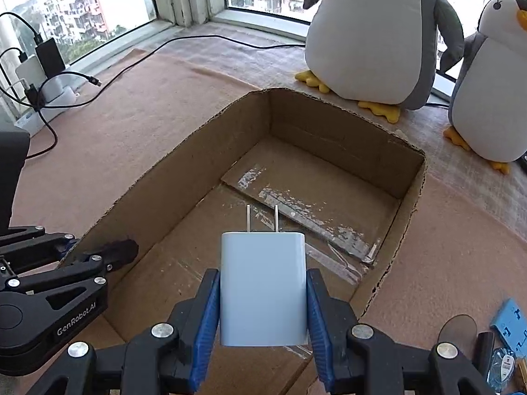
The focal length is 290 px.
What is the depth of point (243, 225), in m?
0.24
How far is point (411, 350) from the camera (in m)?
0.07
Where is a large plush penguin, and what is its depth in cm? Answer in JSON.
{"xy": [380, 6], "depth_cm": 23.6}
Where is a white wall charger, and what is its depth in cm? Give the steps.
Pixel: (262, 289)
Endpoints: (220, 276), (305, 274)
Apparent span = sqrt((305 - 220)^2 + (276 - 274)^2) = 85 px
Real span ≈ 3.4 cm
Depth = focal length * real span / apparent span = 290 * 3.4 / 85 = 11.6 cm
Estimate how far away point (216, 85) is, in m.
0.37
